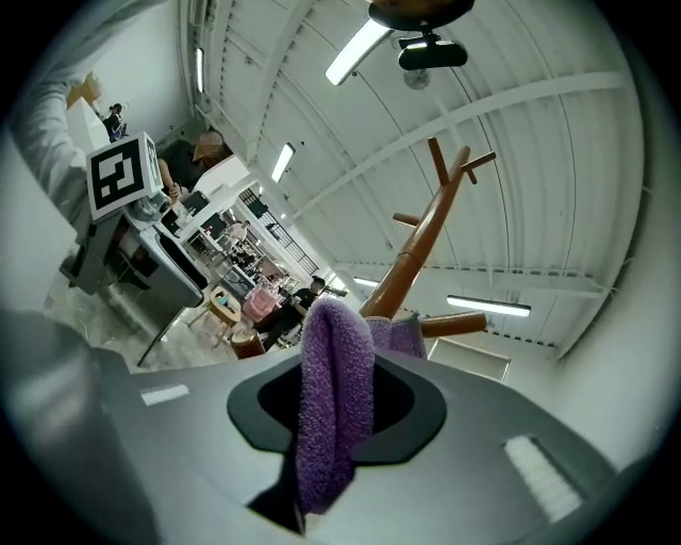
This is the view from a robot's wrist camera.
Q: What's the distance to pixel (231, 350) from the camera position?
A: It's about 178.9 cm away.
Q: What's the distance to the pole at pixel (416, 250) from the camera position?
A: It's about 17.6 cm away.
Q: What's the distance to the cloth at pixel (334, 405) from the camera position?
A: It's about 6.5 cm away.
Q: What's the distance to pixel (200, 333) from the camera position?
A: It's about 153.6 cm away.
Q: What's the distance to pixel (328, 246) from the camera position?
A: It's about 440.8 cm away.
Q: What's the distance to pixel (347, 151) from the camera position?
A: It's about 181.3 cm away.
